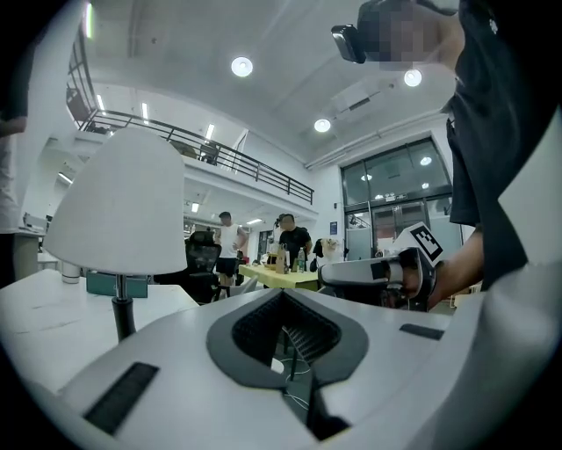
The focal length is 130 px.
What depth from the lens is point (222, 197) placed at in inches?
135.50

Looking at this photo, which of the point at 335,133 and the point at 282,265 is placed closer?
the point at 282,265

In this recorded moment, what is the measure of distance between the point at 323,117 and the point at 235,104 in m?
2.701

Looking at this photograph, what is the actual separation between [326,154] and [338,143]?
0.601 m

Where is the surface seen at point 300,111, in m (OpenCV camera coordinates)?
(0.599, -3.484, 3.304)

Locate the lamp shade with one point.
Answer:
[123,206]

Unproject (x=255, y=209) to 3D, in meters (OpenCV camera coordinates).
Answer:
(-0.860, -0.510, 4.313)

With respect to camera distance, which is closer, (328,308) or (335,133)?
(328,308)

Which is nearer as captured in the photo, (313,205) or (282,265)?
(282,265)

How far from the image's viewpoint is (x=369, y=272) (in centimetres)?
12.8

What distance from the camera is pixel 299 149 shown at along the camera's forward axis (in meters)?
4.785

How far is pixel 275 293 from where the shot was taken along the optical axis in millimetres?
95

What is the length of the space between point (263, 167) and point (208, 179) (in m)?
1.821

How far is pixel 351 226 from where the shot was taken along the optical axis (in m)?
4.185

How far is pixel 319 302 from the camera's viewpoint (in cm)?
8.0

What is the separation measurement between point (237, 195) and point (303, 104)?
3.309 metres

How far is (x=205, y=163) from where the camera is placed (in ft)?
8.673

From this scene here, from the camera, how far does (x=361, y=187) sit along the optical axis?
407.9 centimetres
